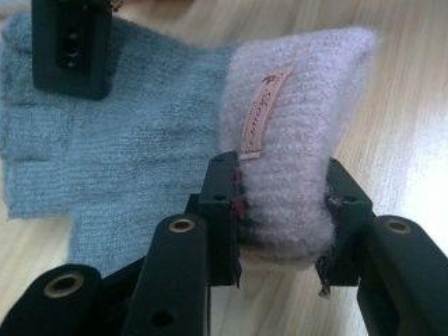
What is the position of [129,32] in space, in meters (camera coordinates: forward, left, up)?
(0.139, 0.042, 0.061)

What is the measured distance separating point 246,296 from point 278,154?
0.070m

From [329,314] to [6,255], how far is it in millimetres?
166

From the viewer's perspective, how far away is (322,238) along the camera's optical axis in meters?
0.080

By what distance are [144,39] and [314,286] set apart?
134mm

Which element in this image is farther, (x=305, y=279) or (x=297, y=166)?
(x=305, y=279)

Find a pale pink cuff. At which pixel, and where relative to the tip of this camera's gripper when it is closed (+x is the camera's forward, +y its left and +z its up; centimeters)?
[297,132], offset (-2.3, -0.5, 1.8)

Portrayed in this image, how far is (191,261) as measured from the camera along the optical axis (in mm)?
59

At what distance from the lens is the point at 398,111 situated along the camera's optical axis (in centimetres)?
14.3

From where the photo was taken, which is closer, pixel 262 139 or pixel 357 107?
pixel 262 139

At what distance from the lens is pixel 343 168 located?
3.62 inches

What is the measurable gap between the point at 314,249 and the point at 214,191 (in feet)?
0.103

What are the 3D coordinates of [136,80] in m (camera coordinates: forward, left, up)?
(0.145, 0.041, 0.041)

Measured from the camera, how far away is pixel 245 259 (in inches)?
3.92

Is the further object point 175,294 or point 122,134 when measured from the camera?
point 122,134

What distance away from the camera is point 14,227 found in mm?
174

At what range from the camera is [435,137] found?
0.134 m

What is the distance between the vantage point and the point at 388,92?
148 mm
